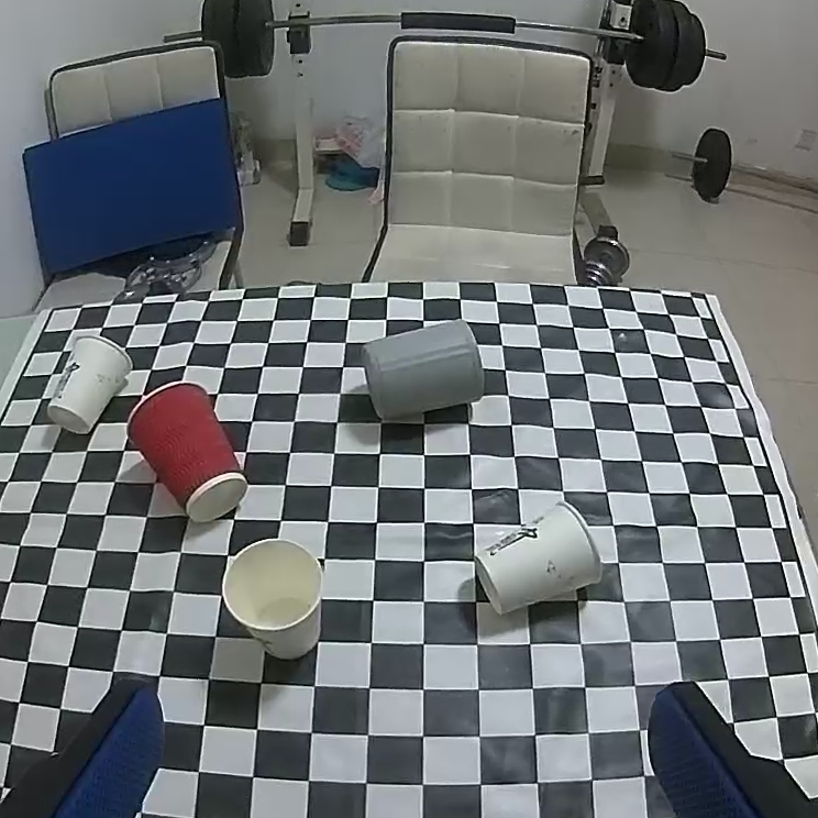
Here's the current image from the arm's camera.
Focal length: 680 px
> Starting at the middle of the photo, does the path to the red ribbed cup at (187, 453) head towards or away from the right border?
away from
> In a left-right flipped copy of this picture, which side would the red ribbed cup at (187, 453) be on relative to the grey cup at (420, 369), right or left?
right
